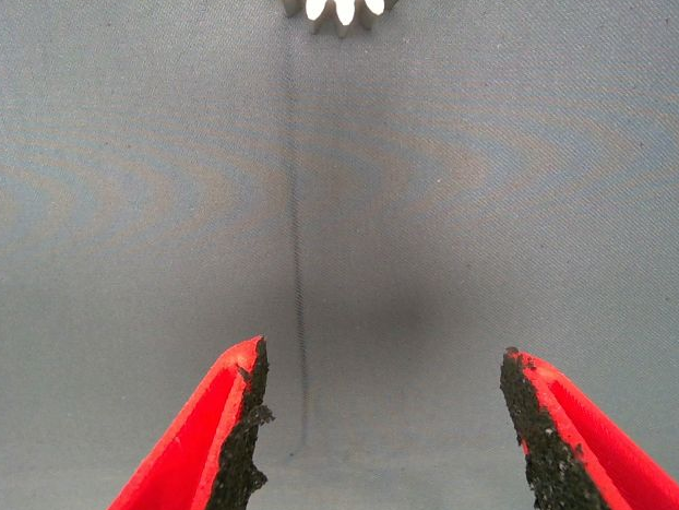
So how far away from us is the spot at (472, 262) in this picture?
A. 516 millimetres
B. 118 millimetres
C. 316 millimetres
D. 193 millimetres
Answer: D
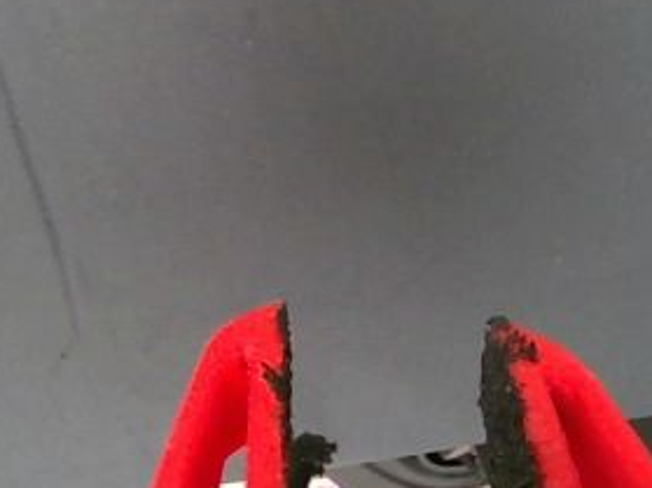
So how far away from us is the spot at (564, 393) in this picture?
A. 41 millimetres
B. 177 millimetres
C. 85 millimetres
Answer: C
